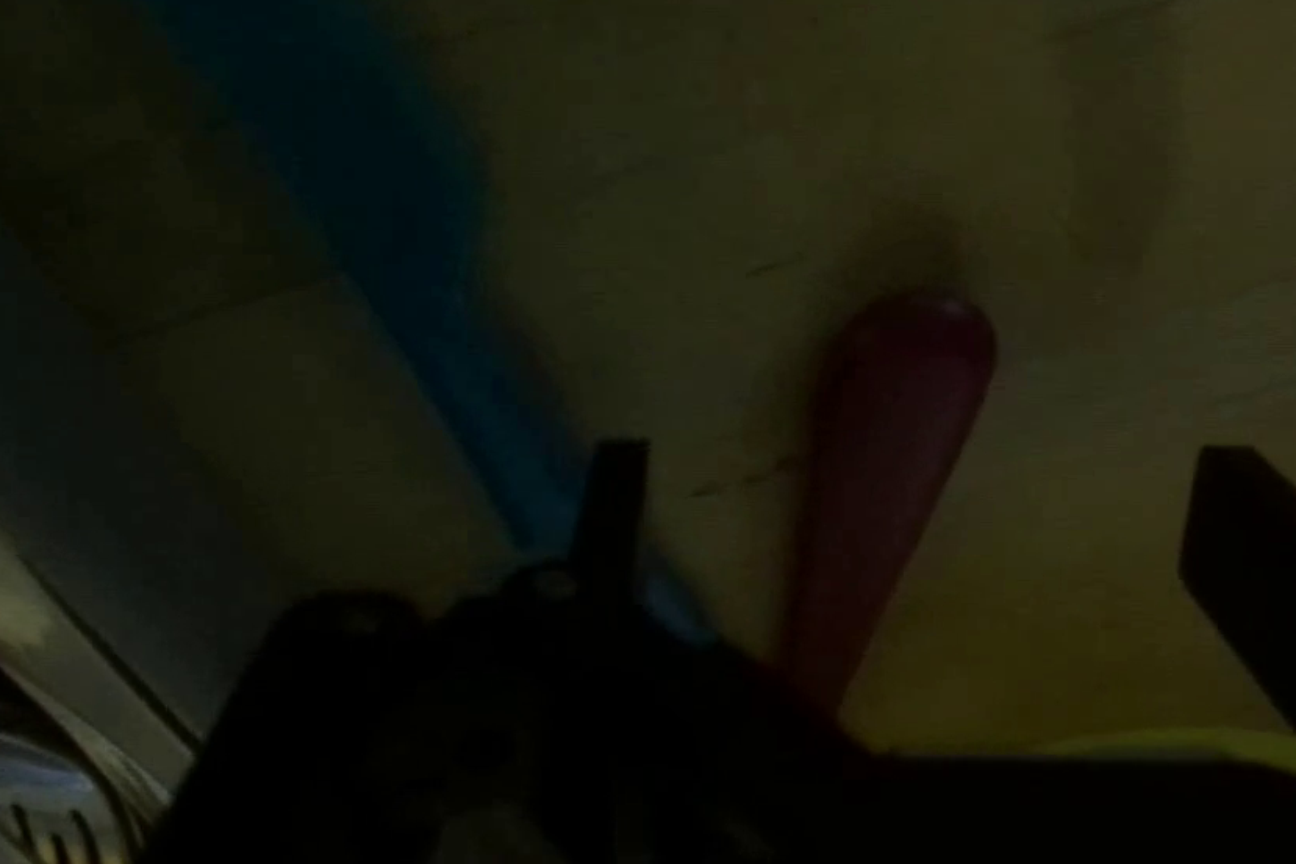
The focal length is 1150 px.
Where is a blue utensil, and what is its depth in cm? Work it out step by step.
Position in the image: (363, 147)
Endpoints: (280, 180), (425, 77)
Size in the image = √((425 - 280)² + (180 - 77)²) = 178 px
True size ≈ 2.3 cm
Depth = focal length × true size / size in the image = 1150 × 2.3 / 178 = 14.9 cm
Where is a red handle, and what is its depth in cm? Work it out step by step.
Position in the image: (877, 475)
Endpoints: (802, 463), (928, 520)
Size in the image = √((928 - 802)² + (520 - 463)²) = 138 px
True size ≈ 2.2 cm
Depth = focal length × true size / size in the image = 1150 × 2.2 / 138 = 18.3 cm
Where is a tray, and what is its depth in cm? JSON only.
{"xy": [5, 336], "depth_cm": 12.1}
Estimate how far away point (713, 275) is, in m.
0.155
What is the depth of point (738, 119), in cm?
14.2
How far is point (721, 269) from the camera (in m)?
0.154
